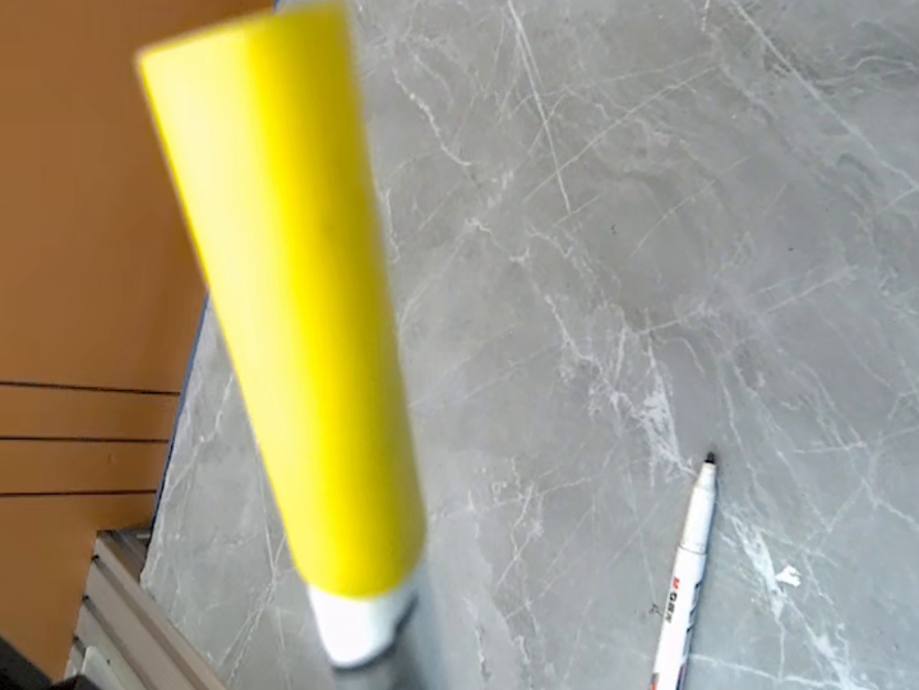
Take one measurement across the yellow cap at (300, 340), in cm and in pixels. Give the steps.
Physical size ≈ 4.0 cm
Edge pixels: (238, 19), (351, 597)
Size in pixels = sqrt((351 - 238)^2 + (597 - 19)^2) = 589 px
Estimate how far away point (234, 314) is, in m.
0.054
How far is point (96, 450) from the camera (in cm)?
61.5
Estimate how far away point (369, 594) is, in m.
0.064
